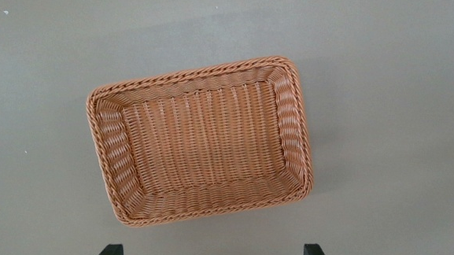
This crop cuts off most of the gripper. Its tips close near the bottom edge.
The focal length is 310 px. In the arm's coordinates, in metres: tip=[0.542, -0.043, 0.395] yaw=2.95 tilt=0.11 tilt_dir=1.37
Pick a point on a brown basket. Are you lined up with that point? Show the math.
Brown basket: pixel (204, 142)
Where the gripper would land: (228, 126)
Error right in the image ≈ -0.044 m
Error up in the image ≈ -0.027 m
Image right, in the arm's axes = (cos(yaw), sin(yaw)) = (cos(2.95), sin(2.95)) = (-0.982, 0.190)
Image up, in the arm's axes = (-sin(yaw), cos(yaw)) = (-0.190, -0.982)
Move = error right · image right + error up · image up = -0.044 · (-0.982, 0.190) + (-0.027) · (-0.190, -0.982) = (0.048, 0.018) m
New position = tip + move = (0.542, -0.043) + (0.048, 0.018) = (0.590, -0.025) m
Length of the move = √(0.048² + 0.018²) = 0.051 m
Lined up (within 0.02 m)? 0.051 ≥ 0.02, so no
